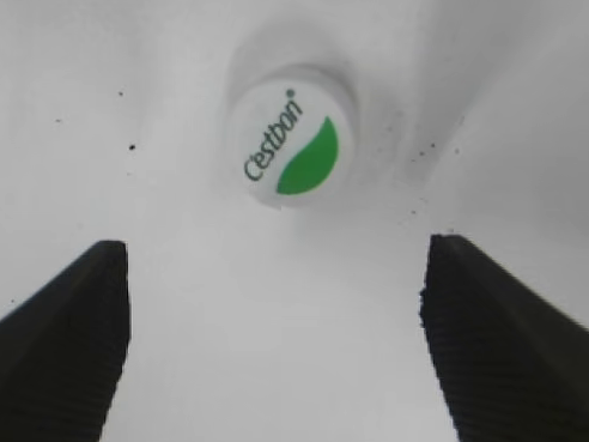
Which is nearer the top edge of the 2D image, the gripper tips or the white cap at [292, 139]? The white cap at [292, 139].
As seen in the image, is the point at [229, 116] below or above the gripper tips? Above.
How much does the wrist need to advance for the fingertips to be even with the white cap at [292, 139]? 20 millimeters.
